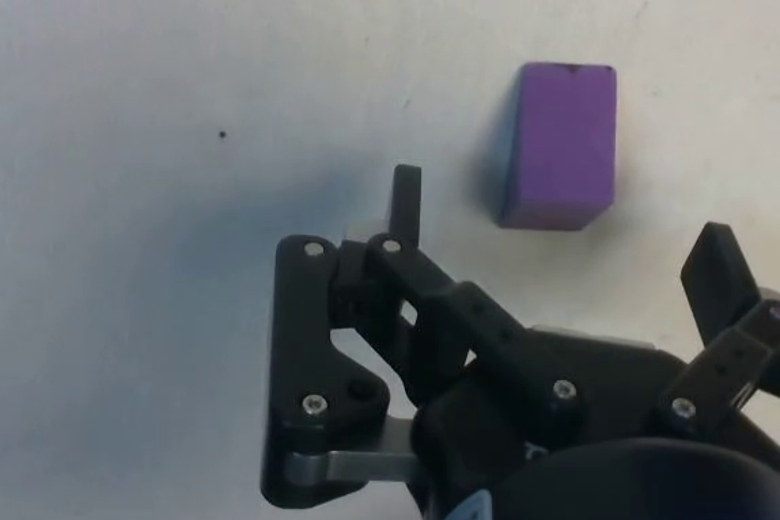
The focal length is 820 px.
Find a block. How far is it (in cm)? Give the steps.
Position in the image: (563, 160)
Opposite edges: (557, 228), (564, 64)
Apparent size = sqrt((564 - 557)^2 + (228 - 64)^2) = 164 px
Actual size ≈ 5.3 cm
Depth = focal length * actual size / apparent size = 820 * 5.3 / 164 = 26.5 cm
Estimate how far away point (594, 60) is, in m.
0.250
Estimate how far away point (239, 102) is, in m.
0.254
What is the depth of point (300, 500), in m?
0.150
